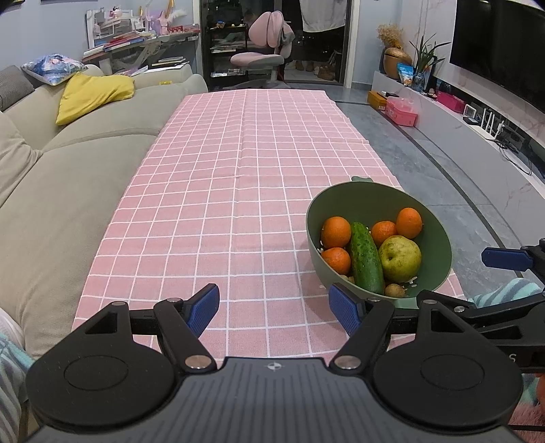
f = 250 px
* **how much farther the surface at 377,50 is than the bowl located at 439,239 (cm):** 190.7
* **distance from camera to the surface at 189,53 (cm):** 205.2
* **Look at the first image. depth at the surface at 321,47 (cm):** 290.8
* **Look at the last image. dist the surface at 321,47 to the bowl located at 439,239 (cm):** 369.8
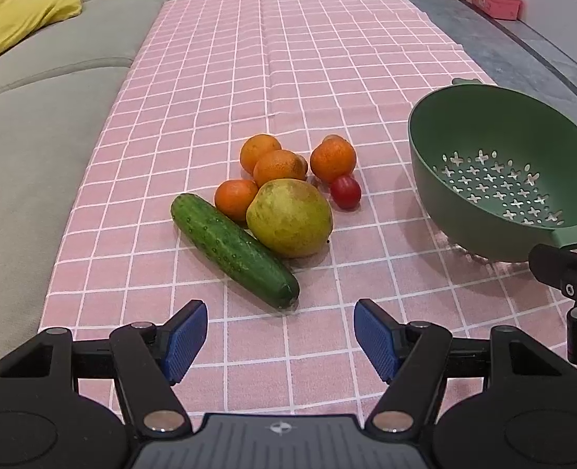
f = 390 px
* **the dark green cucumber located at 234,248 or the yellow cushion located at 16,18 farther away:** yellow cushion
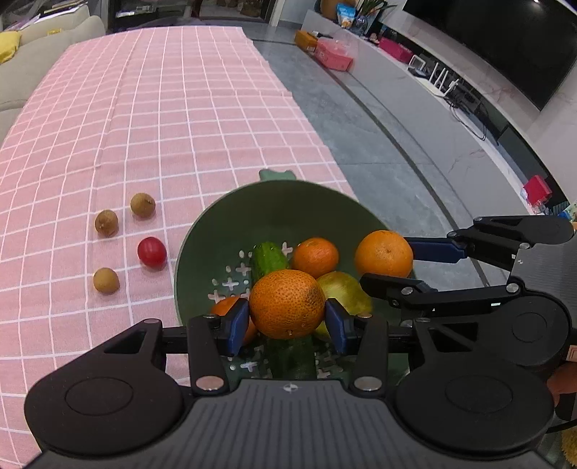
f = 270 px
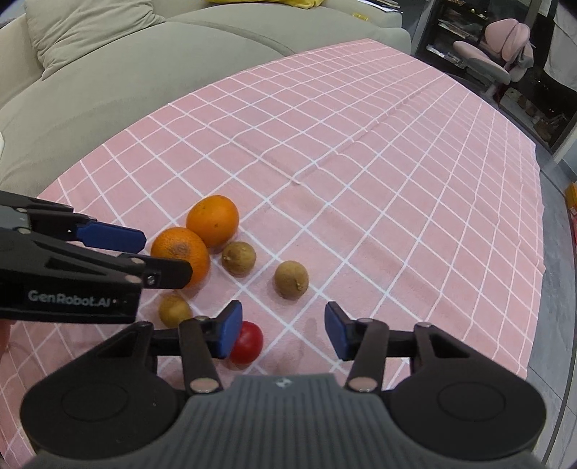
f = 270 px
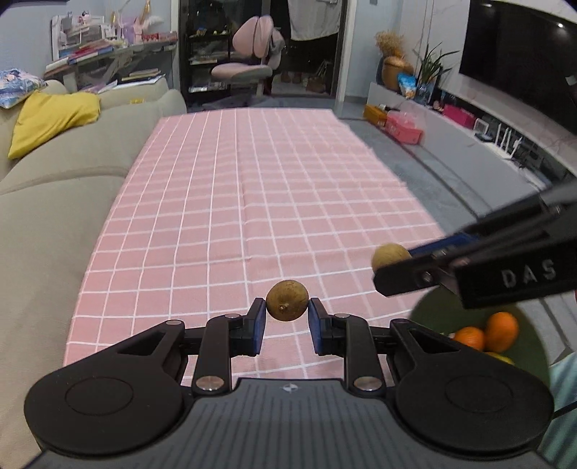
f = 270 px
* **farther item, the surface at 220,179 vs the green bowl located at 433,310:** surface at 220,179
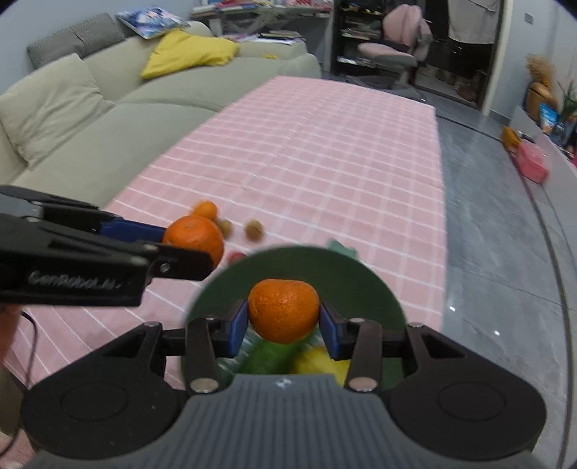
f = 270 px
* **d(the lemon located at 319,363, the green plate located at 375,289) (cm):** 8.5
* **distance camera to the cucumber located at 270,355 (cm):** 21.5
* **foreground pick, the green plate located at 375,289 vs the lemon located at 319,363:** lemon
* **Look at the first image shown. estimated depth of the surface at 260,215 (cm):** 40.9
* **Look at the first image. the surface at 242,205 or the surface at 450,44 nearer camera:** surface at 242,205
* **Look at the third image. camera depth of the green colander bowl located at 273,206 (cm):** 23.7
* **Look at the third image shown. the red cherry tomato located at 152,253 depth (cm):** 22.1
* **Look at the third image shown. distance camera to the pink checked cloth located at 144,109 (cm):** 35.0
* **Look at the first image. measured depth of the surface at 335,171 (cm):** 51.0
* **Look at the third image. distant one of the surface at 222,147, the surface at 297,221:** surface at 222,147
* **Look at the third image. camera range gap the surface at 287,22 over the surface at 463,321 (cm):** 199.4
